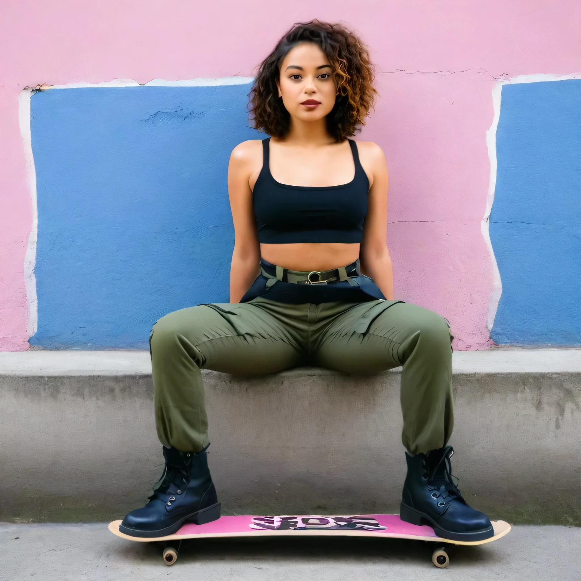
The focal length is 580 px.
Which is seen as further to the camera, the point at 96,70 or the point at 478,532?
the point at 96,70

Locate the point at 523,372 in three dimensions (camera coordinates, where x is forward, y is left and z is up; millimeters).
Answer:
(2041, -820, -289)

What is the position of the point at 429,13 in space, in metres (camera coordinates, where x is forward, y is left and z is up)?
(2.36, -0.57, 1.13)

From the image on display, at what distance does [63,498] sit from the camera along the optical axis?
82.2 inches

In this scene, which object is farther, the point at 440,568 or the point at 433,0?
the point at 433,0

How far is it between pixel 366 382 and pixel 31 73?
1.84 m

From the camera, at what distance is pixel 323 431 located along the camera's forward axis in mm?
2043

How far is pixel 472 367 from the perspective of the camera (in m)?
2.11

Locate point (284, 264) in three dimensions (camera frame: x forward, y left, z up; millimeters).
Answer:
(2033, 22, 89)

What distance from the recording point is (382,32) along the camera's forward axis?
2357mm

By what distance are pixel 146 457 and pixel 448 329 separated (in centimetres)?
116

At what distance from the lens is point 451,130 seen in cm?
238

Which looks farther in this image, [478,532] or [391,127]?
[391,127]

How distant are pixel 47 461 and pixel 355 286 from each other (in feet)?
4.14

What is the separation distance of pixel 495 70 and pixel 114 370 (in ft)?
6.25

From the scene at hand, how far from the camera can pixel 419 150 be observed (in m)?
2.40

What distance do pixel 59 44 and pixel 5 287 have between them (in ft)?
3.37

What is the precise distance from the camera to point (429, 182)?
2.40 metres

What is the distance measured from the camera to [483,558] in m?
1.74

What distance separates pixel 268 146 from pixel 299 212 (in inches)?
12.7

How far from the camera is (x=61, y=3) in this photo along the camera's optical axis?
7.79 feet
